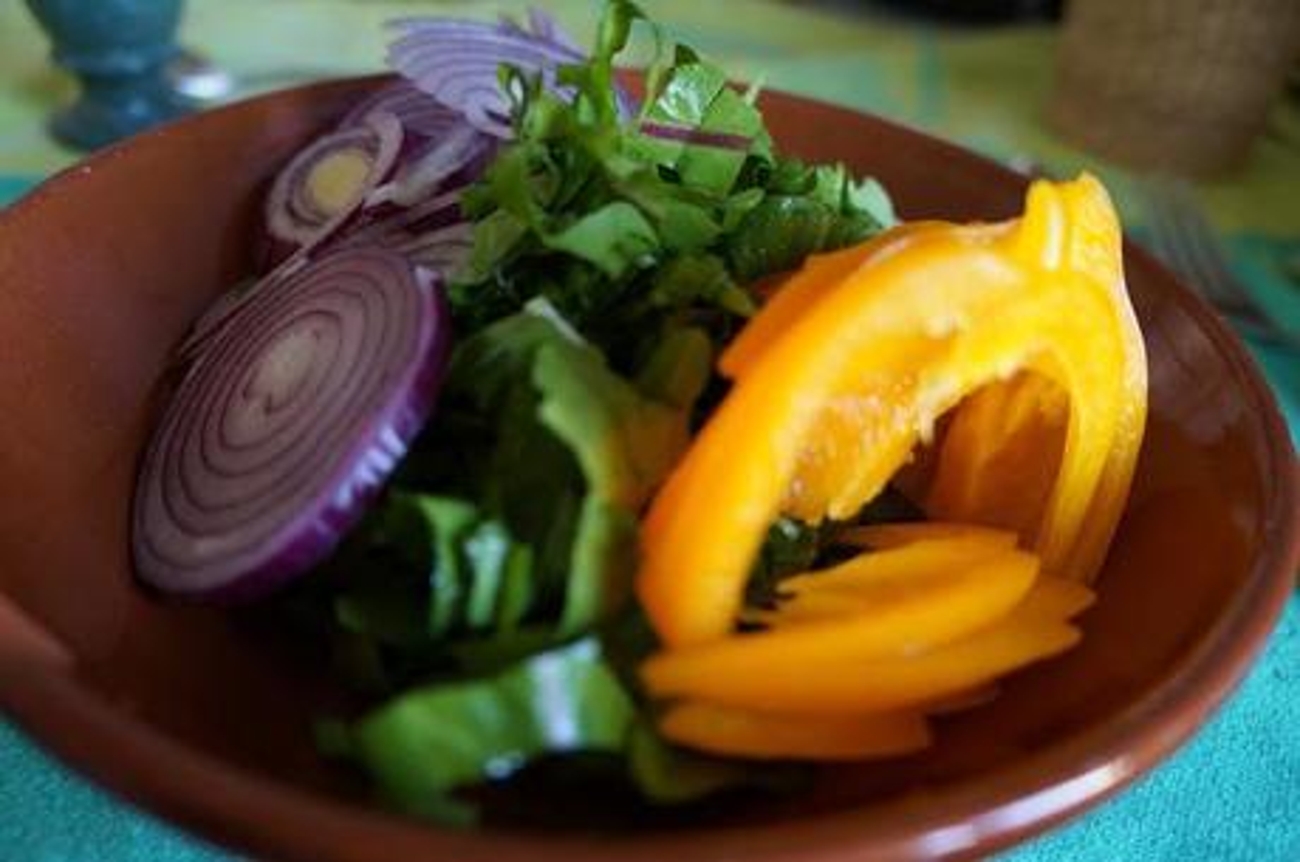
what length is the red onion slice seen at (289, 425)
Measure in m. 0.065 m
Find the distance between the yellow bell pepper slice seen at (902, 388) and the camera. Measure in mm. 341 mm
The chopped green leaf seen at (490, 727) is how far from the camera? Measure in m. 0.309 m
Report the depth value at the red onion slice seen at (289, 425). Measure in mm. 352 mm
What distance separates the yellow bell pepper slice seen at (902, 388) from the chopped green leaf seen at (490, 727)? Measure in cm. 8.4 cm
